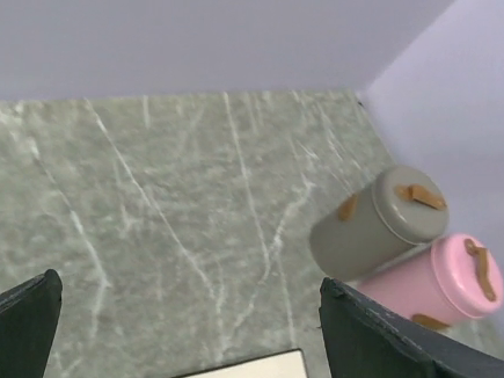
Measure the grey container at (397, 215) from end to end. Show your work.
Actual size ~ 18.9 cm
Endpoints: (313, 253), (439, 190)
Size in the image = sqrt((439 - 313)**2 + (253 - 190)**2) = 141 px
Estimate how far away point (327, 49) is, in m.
0.774
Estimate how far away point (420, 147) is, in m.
0.891
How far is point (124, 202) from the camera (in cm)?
57.8
